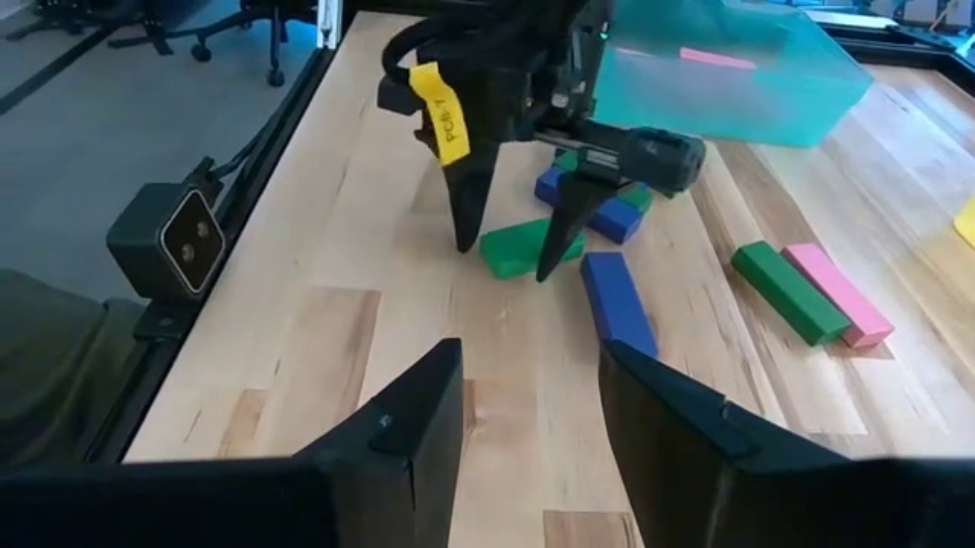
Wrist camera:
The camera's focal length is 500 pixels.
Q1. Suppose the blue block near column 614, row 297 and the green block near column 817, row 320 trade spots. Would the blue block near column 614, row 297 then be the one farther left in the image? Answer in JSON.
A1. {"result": "no"}

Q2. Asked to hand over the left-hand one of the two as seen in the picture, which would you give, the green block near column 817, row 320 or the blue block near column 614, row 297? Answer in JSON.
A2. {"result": "the blue block"}

